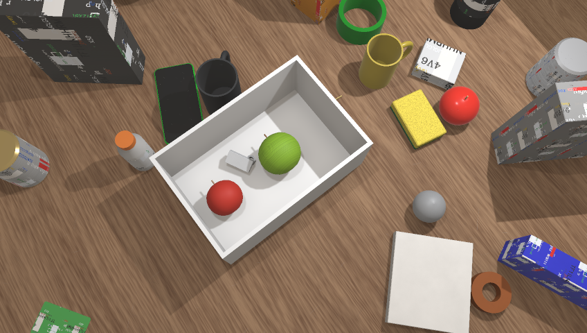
Please verify whether the lens is less than 150 centimeters from the box at 546,127.
Yes.
Please compare point 552,103 and the block at 239,161 and say which is nearer to the camera.
Point 552,103.
Estimate how far the box at 546,127 lies from the can at 21,161 in the physical scene.
Roughly 83.6 centimeters.
Tell me how far into the scene point 576,48 sits, measured from the camera.
Roughly 82.4 centimeters.
What is the direct line distance between point 552,103 and the block at 239,161?
Roughly 51.0 centimeters.
